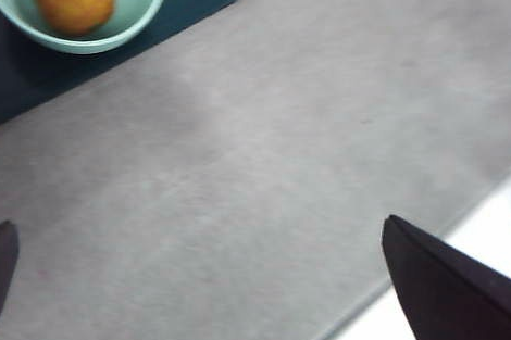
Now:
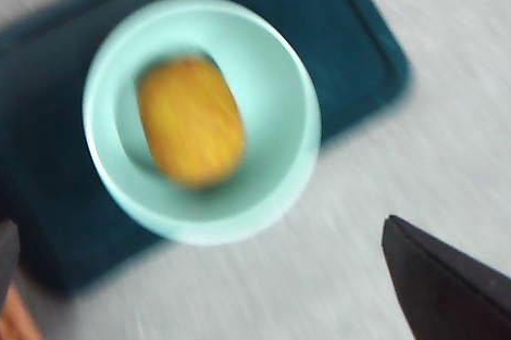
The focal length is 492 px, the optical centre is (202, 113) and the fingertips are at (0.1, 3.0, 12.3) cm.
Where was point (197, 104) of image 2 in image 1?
out of view
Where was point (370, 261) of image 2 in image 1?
[220, 107]
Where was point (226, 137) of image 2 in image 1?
out of view
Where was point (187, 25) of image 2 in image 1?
out of view
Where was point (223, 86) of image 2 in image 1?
out of view
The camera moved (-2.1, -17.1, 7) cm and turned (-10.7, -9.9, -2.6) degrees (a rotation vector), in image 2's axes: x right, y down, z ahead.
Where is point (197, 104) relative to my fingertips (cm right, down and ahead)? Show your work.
Same point in image 1: out of view, so can't triangulate
Depth ≈ 27.0 cm
Right of the camera = (x - centre x) × depth / focal length = (197 - 202) × 27.0 / 492 = -0.3 cm
Down from the camera = (y - centre y) × depth / focal length = (104 - 113) × 27.0 / 492 = -0.5 cm
Offset = (right, down, depth) - fingertips = (-0.3, -0.5, 27.0) - (0.1, 3.0, 12.3) = (-0.4, -3.5, 14.7) cm
Between the fingers? no
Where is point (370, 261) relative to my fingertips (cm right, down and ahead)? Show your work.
Same point in image 1: (220, 107)
Lens distortion: small
With the camera's turn undone = (220, 107) rotated by (10.7, 9.9, 2.6) degrees = (310, 15)
Shift in y = 15 - 261 = -246 px
Pixels from centre = 15 - 113 = -98 px
Depth = (focal length × move down - pixels from centre × move ahead) / shift = (492 × (-17.1) - (-98) × 7) / (-246) = (-8413.2 - (-686)) / (-246) = -7727.2 / (-246) = 31.4 cm
Right of the camera = (x - centre x) × depth / focal length = (370 - 202) × 31.4 / 492 = 10.7 cm
Down from the camera = (y - centre y) × depth / focal length = (261 - 113) × 31.4 / 492 = 9.4 cm
Offset = (right, down, depth) - fingertips = (10.7, 9.4, 31.4) - (0.1, 3.0, 12.3) = (10.6, 6.4, 19.1) cm
Between the fingers? no
